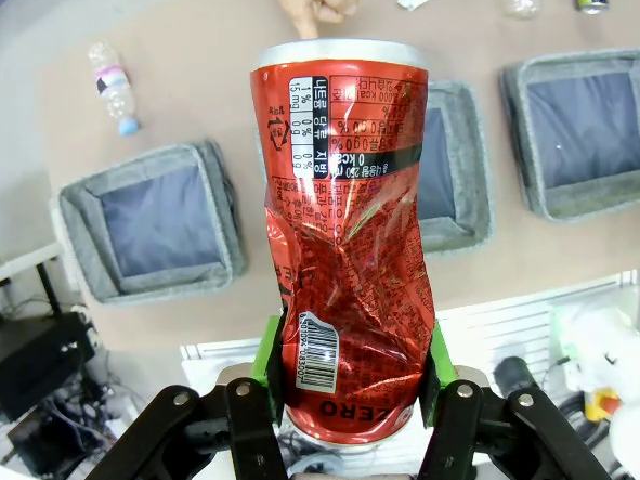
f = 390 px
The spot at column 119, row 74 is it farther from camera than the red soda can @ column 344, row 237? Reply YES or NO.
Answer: YES
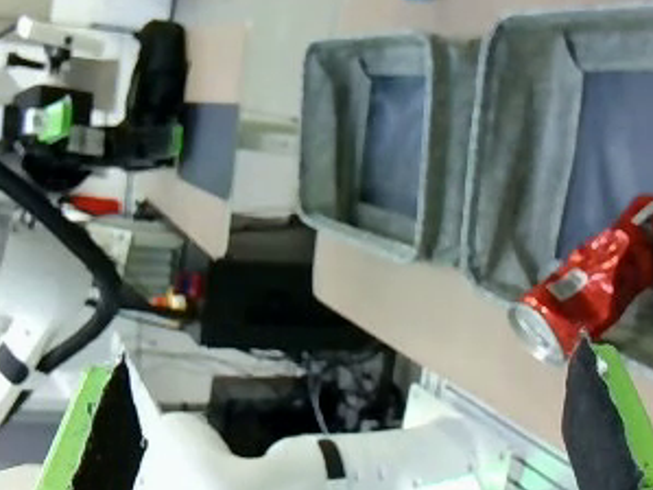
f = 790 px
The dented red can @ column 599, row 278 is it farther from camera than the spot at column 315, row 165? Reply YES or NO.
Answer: NO
